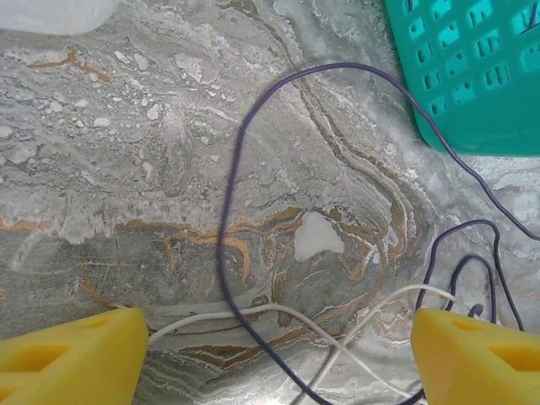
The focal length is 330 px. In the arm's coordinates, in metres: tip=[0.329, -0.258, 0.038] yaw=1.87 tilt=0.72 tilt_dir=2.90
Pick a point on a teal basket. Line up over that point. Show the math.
Teal basket: at (469, 54)
Where the gripper would land: (252, 315)
Error right in the picture ≈ 0.061 m
Error up in the picture ≈ 0.087 m
Picture right, in the arm's axes = (cos(yaw), sin(yaw)) = (cos(1.87), sin(1.87)) = (-0.295, 0.956)
Picture up, in the arm's axes = (-sin(yaw), cos(yaw)) = (-0.956, -0.295)
Move = error right · picture right + error up · picture up = 0.061 · (-0.295, 0.956) + 0.087 · (-0.956, -0.295) = (-0.101, 0.033) m
Target = tip + move = (0.329, -0.258) + (-0.101, 0.033) = (0.228, -0.225) m
Length of the move = √((-0.101)² + 0.033²) = 0.106 m
Lined up before moving (within 0.02 m)? 0.106 ≥ 0.02, so no
